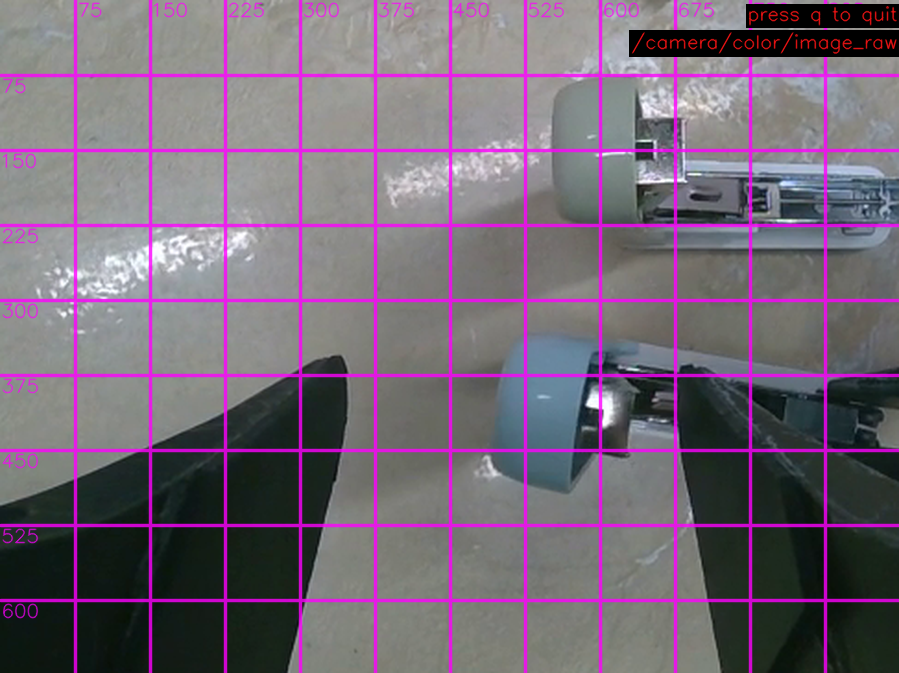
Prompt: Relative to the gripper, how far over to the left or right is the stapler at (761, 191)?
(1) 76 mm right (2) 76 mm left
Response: 1

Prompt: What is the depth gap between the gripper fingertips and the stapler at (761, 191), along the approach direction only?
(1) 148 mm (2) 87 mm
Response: 2

